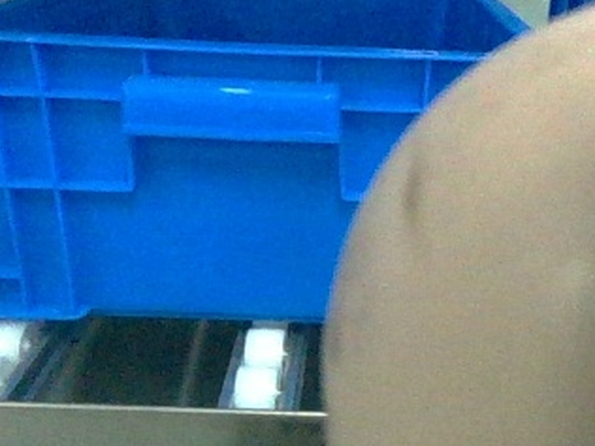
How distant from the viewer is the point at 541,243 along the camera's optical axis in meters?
0.059

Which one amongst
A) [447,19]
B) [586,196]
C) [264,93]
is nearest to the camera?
[586,196]

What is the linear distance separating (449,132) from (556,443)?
3.1cm

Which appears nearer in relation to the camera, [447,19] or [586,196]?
[586,196]

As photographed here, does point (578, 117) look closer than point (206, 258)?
Yes

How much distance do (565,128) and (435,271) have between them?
0.016 metres

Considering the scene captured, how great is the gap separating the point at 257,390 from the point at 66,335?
12.8 cm

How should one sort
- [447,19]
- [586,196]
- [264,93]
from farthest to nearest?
[447,19]
[264,93]
[586,196]

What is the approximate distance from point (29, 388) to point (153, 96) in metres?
0.172

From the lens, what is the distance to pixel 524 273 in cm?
5.9

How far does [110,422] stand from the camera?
0.345 metres

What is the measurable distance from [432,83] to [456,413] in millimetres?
309

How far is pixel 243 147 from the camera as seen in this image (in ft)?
1.254

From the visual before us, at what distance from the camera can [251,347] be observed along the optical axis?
0.431 metres

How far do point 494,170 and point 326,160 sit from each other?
319mm

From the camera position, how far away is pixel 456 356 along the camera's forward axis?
0.204 ft

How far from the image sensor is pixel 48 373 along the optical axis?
1.405 feet

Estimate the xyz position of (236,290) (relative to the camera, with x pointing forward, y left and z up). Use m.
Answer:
(0.426, 0.033, -0.038)

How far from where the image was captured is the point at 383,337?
6.9 centimetres

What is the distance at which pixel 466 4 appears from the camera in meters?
0.637

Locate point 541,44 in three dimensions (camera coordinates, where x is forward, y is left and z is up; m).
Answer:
(0.072, -0.024, 0.017)

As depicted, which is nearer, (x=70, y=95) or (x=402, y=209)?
(x=402, y=209)

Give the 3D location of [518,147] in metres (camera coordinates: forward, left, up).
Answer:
(0.063, -0.019, 0.006)
